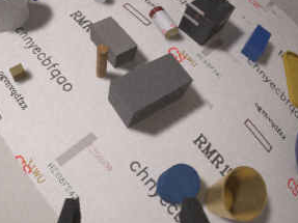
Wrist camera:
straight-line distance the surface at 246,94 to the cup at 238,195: 19.8 cm
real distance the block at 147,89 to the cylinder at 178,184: 13.7 cm
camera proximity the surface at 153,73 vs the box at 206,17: The surface at 153,73
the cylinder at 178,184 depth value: 32.8 cm
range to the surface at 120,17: 48.5 cm
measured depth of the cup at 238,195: 36.4 cm
